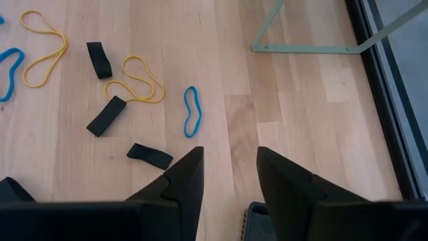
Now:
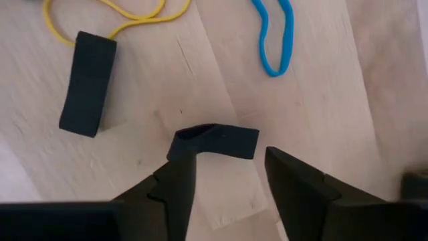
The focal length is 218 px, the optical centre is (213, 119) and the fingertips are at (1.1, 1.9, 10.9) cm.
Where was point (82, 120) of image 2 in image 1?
[98, 127]
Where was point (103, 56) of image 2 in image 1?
[119, 106]
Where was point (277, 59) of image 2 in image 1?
[191, 131]
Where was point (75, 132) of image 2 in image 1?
[92, 131]
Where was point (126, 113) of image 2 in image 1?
[117, 132]
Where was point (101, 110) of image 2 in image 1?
[107, 127]
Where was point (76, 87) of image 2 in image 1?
[103, 114]
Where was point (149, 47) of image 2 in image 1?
[138, 110]
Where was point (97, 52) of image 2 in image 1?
[118, 104]
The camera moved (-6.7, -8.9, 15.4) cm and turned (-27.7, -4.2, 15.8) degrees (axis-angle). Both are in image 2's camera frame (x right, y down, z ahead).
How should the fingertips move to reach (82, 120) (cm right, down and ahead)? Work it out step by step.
Match in image 1: (98, 127)
Lens distortion: small
Without the rotation = (98, 127) rotated by (27.7, 4.2, -15.8) degrees = (103, 50)
Disparity in y = 50 − 120 = -70 px
Pixels from centre = 50 − 119 = -69 px
Depth = (focal length × move down − pixels from centre × move ahead) / disparity = (218 × (-8.9) − (-69) × 15.4) / (-70) = (-1940.2 − (-1062.6)) / (-70) = -877.6 / (-70) = 12.5 cm
Right of the camera = (x − centre x) × depth / focal length = (82 − 213) × 12.5 / 218 = -7.5 cm
Down from the camera = (y − centre y) × depth / focal length = (120 − 119) × 12.5 / 218 = 0.1 cm
Offset = (right, down, depth) − fingertips = (-7.5, 0.1, 12.5) − (1.1, 1.9, 10.9) = (-8.6, -1.8, 1.6) cm
Would closing now pinch that exact spot? no
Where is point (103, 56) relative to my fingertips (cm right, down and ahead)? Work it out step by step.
Match in image 1: (119, 106)
Lens distortion: small
Without the rotation = (119, 106) rotated by (27.7, 4.2, -15.8) degrees = (111, 20)
Disparity in y = 20 − 56 = -36 px
Pixels from centre = 20 − 119 = -99 px
Depth = (focal length × move down − pixels from centre × move ahead) / disparity = (218 × (-8.9) − (-99) × 15.4) / (-36) = (-1940.2 − (-1524.6)) / (-36) = -415.6 / (-36) = 11.5 cm
Right of the camera = (x − centre x) × depth / focal length = (103 − 213) × 11.5 / 218 = -5.8 cm
Down from the camera = (y − centre y) × depth / focal length = (56 − 119) × 11.5 / 218 = -3.3 cm
Offset = (right, down, depth) − fingertips = (-5.8, -3.3, 11.5) − (1.1, 1.9, 10.9) = (-6.9, -5.2, 0.6) cm
Would closing now pinch that exact spot? no
